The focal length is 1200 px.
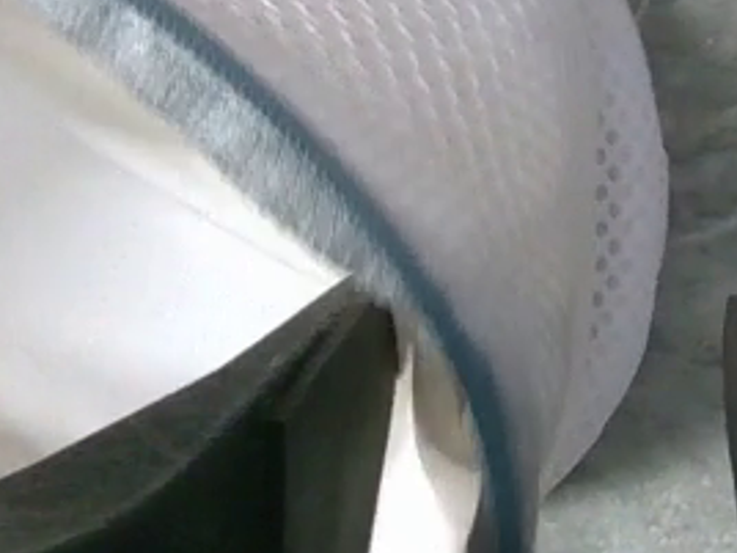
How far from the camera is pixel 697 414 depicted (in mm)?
222

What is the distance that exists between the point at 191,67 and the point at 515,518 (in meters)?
0.06

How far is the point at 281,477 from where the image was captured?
10.2 cm

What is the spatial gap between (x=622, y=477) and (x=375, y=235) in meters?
0.12

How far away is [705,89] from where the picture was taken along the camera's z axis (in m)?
0.21

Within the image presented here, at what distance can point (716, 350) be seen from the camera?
218 mm

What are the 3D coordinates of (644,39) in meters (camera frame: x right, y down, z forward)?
(0.053, -0.045, 0.221)

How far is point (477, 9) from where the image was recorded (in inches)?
6.19

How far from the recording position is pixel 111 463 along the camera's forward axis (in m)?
0.10

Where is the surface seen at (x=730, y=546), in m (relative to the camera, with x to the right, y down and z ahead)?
(0.068, 0.051, 0.220)

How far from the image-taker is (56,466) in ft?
0.32

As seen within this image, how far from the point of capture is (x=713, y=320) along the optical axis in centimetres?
21.8

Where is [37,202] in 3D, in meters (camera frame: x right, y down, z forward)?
(-0.049, -0.012, 0.193)

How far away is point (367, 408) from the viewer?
0.13 m
